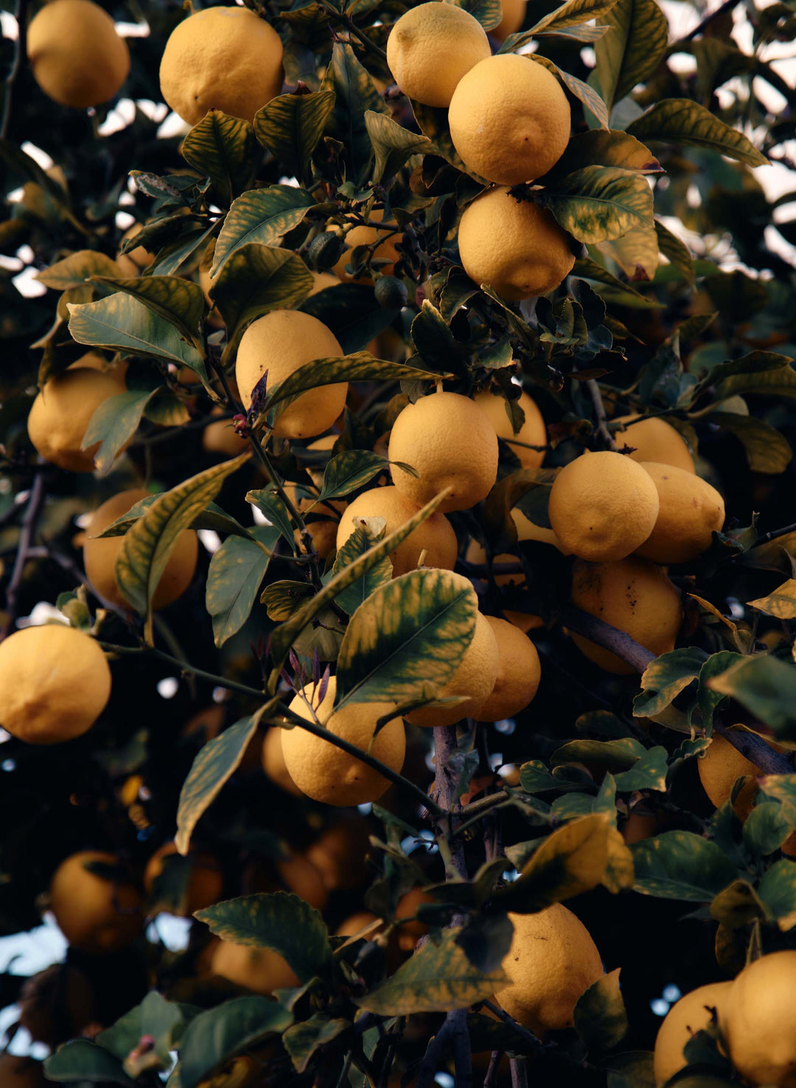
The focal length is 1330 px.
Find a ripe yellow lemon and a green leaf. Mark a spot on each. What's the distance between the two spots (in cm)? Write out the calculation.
Ripe yellow lemon: pixel (333, 761), depth ≈ 68.1 cm
Green leaf: pixel (343, 374), depth ≈ 69.0 cm
Offset in the image plane ≈ 19.9 cm
Depth offset = 69.0 - 68.1 = 0.9 cm
Straight-line distance = sqrt(offset in the image plane^2 + depth offset^2) = sqrt(19.9^2 + 0.9^2) = 19.9 cm
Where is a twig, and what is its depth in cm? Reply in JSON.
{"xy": [601, 413], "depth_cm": 84.8}
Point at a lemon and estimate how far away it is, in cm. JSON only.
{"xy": [548, 968], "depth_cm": 68.6}
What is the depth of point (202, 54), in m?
0.817
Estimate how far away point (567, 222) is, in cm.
71.7
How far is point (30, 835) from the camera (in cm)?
105.6
